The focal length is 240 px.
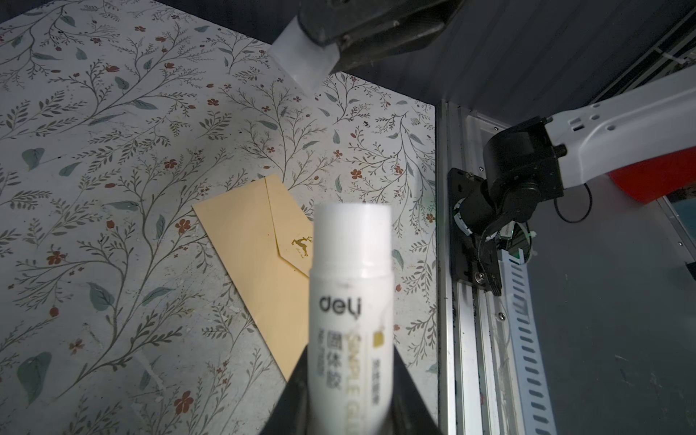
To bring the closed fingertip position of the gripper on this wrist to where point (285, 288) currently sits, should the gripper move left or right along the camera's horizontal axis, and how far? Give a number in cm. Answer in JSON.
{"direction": "left", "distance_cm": 6.8}

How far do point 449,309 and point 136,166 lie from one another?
42.1 centimetres

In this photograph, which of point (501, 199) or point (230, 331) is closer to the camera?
point (230, 331)

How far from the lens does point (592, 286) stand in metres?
0.378

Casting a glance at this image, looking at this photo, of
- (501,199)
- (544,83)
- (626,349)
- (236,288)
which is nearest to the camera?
(236,288)

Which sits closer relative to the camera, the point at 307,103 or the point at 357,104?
the point at 307,103

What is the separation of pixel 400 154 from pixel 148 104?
15.34 inches

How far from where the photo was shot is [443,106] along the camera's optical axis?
21.52 inches

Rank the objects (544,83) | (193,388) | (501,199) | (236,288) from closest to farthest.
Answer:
(193,388) < (236,288) < (501,199) < (544,83)

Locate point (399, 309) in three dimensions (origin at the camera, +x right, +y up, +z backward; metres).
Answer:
(0.061, -0.102, -0.291)

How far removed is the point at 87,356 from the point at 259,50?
0.503 metres

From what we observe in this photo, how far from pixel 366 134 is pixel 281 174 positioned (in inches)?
6.84

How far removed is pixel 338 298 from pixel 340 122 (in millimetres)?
412

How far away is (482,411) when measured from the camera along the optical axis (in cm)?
26.0

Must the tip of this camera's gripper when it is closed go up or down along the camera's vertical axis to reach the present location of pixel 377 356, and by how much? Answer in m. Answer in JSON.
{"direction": "up", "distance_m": 0.018}

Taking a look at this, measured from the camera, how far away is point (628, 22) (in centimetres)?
40.9

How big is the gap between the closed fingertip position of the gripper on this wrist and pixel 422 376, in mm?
213

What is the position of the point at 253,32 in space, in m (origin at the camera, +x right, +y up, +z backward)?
(-0.210, 0.381, -0.538)

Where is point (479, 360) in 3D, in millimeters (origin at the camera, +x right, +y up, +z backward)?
(155, -158, -289)

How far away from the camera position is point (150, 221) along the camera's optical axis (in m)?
0.272

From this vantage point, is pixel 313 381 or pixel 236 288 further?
pixel 236 288

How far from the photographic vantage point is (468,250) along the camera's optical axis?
0.349m

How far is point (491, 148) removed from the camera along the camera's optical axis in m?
0.299

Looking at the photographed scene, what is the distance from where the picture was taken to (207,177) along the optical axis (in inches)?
12.47

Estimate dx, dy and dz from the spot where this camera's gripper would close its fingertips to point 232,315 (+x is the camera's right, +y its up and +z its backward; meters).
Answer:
(-0.116, -0.041, -0.151)

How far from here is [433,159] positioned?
1.455 feet

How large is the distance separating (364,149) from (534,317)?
33.3cm
